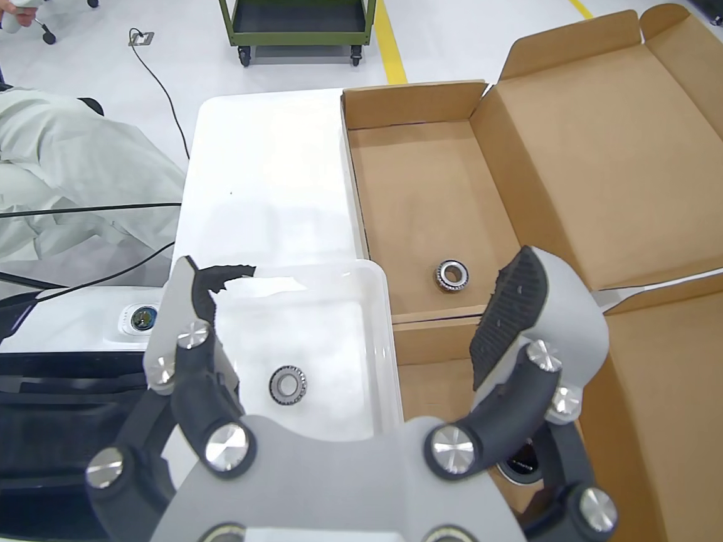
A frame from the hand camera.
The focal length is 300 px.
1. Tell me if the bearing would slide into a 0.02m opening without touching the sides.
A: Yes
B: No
B: No
